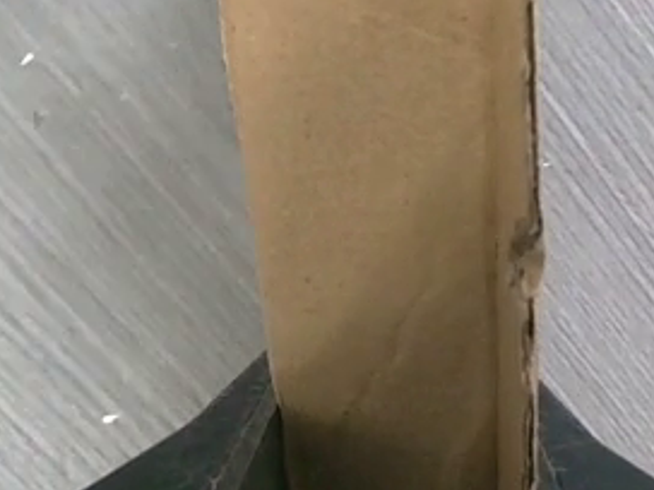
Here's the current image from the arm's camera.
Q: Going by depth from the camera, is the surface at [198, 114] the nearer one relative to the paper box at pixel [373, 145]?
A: No.
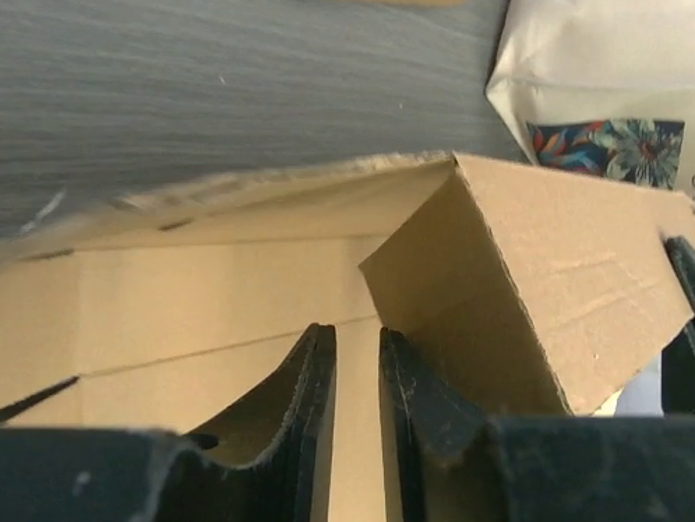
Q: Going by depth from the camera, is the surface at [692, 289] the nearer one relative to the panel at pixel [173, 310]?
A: Yes.
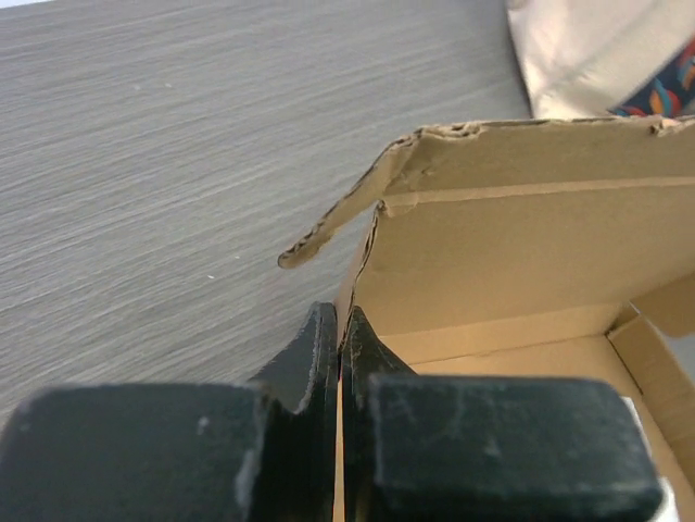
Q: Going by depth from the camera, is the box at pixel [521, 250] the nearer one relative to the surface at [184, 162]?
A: Yes.
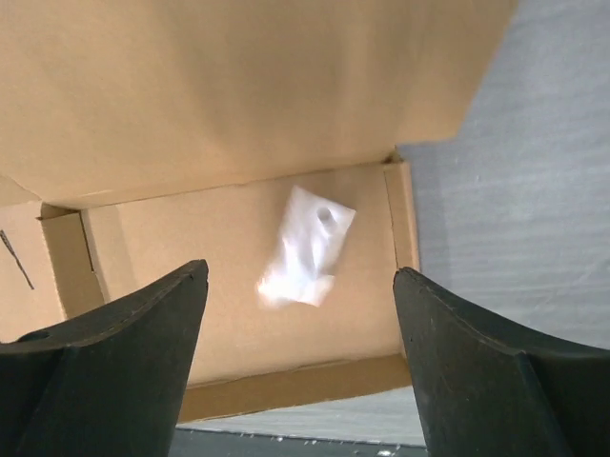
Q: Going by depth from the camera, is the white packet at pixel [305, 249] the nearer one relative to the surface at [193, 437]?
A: Yes.
